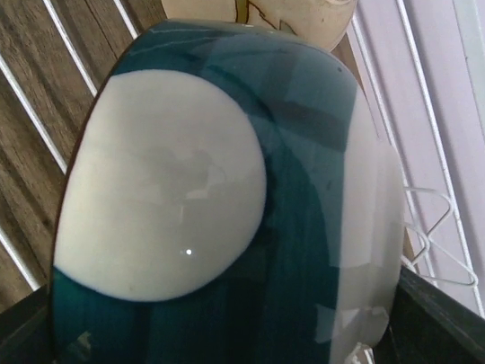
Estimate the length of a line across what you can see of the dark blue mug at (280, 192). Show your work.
Physical size ≈ 6.5 cm
Edges: (64, 190), (402, 194)
Size in pixels = √((402 − 64)² + (194 − 190)²) = 338 px
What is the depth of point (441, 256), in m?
0.359
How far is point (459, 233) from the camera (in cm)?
33.5
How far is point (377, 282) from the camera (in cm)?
6.7
